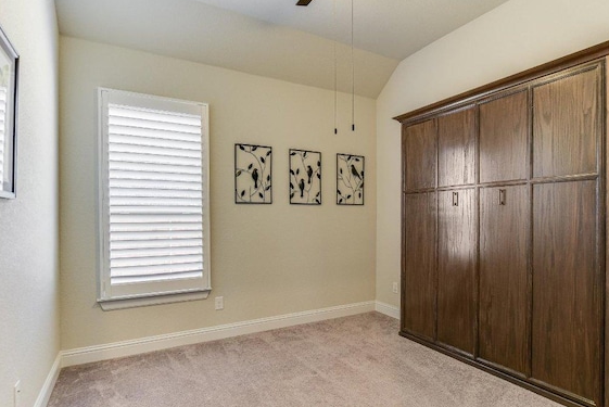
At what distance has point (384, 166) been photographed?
4.41 m

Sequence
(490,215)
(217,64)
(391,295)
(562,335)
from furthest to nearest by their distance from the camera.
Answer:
(391,295), (217,64), (490,215), (562,335)

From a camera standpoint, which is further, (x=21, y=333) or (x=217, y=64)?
(x=217, y=64)

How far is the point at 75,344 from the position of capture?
2.93 metres

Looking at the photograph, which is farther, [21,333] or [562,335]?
[562,335]

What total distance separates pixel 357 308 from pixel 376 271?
1.75ft

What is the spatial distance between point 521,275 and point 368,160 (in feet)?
7.87

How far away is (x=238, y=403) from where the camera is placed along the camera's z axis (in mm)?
2307

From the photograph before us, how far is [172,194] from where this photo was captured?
328 centimetres

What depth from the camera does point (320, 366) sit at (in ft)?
9.34

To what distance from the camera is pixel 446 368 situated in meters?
2.78

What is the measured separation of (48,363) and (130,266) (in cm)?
90

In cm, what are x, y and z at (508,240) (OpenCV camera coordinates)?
(155, 28, 260)

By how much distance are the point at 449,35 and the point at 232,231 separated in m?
3.01

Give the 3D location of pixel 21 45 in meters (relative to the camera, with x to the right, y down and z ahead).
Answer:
(-1.45, -0.81, 1.83)

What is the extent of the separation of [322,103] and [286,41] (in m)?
0.89

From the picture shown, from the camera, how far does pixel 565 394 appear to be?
7.22 ft

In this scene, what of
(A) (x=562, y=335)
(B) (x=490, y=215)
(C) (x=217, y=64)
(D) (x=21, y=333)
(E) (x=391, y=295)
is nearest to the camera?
(D) (x=21, y=333)

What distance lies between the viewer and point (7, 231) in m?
1.60

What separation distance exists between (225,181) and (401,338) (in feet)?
7.87

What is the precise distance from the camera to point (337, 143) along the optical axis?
427cm

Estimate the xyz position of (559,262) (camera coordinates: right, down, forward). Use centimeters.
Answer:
(172, 40, 229)

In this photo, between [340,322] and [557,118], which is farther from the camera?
[340,322]
